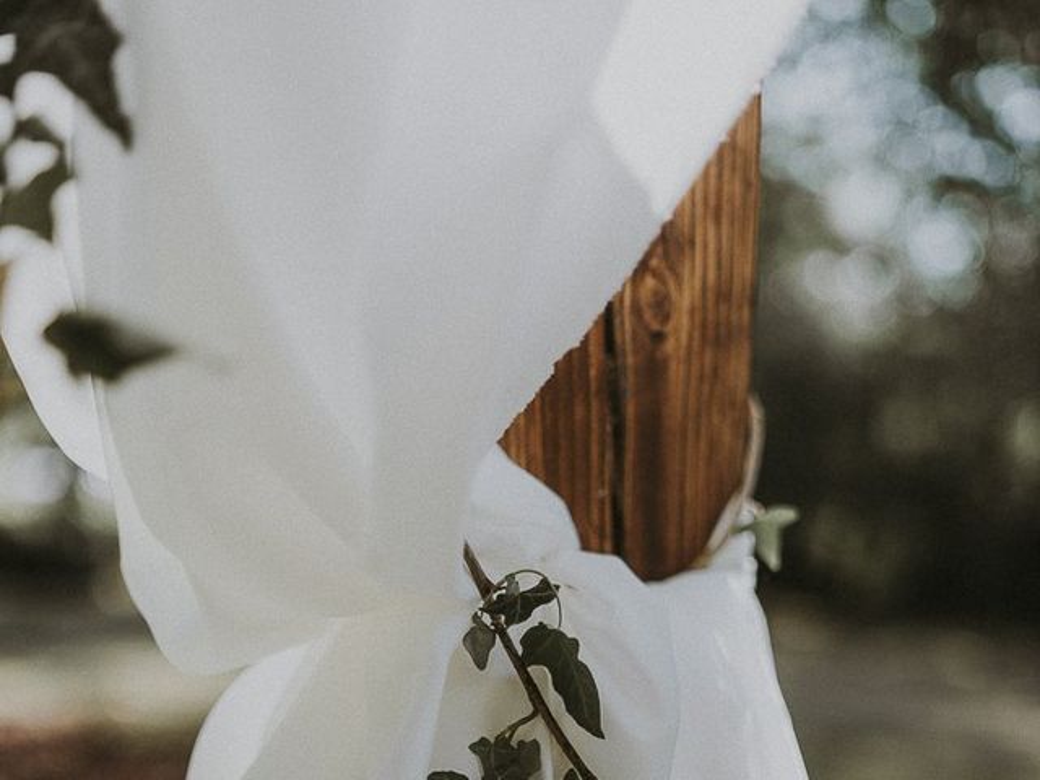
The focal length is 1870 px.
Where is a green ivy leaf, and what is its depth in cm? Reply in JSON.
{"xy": [101, 345], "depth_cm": 54.3}
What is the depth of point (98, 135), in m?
0.54
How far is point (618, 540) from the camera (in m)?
0.69
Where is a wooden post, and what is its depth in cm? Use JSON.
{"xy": [662, 382], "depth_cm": 68.6}
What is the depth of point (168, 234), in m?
0.54
